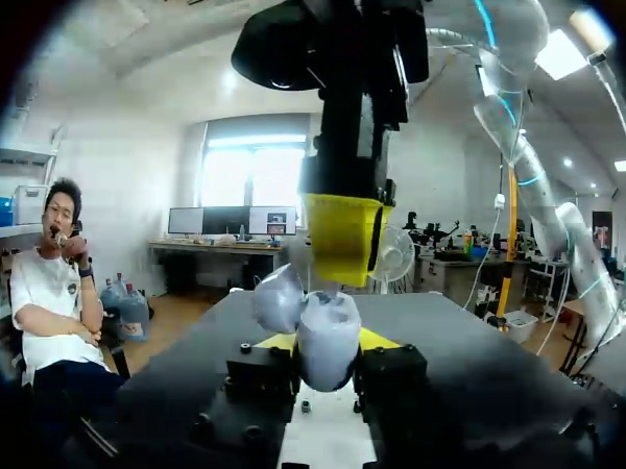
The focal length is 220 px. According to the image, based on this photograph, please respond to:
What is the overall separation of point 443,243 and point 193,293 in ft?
10.926

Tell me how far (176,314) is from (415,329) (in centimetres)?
233.1

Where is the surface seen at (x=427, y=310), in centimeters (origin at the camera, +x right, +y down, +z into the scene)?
(30.4, 20.1, 50.6)

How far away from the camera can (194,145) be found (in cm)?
280.8

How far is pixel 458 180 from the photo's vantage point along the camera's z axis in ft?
8.802

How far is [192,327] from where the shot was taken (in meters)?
0.383

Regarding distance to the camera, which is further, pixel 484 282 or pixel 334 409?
pixel 484 282

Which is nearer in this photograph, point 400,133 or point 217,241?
point 217,241

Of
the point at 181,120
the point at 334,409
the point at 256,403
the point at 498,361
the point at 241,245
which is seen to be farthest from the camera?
the point at 181,120

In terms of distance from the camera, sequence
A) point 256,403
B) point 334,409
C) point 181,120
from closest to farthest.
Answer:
point 256,403
point 334,409
point 181,120

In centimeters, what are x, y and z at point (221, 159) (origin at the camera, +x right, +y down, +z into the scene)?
(-134.7, -110.0, 290.5)

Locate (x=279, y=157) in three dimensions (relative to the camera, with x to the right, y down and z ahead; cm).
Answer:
(-47.7, -106.5, 290.1)

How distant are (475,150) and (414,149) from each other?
3.593ft

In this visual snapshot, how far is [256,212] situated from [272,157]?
894mm

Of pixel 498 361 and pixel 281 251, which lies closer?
pixel 498 361

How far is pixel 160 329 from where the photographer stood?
1516 millimetres

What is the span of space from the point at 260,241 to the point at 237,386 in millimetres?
2423

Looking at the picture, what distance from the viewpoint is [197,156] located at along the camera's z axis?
282.2 centimetres

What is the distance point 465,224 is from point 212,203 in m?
3.705

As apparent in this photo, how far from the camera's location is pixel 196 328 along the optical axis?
38.3cm

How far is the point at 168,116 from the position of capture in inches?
87.57

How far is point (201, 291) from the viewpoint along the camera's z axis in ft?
8.828

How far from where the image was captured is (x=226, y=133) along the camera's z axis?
287.0cm
